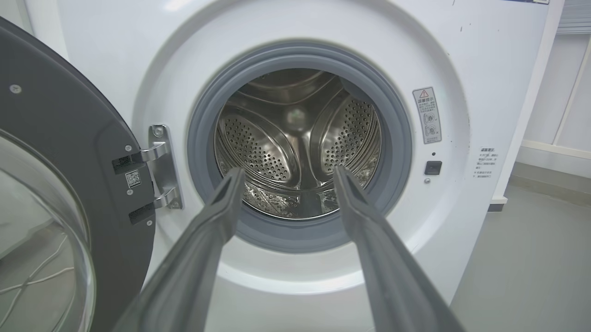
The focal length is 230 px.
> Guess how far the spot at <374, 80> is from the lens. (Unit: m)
Around 0.302 m.
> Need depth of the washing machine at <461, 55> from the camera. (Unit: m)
The depth is 0.272 m.
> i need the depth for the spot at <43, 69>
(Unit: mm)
About 202 mm.
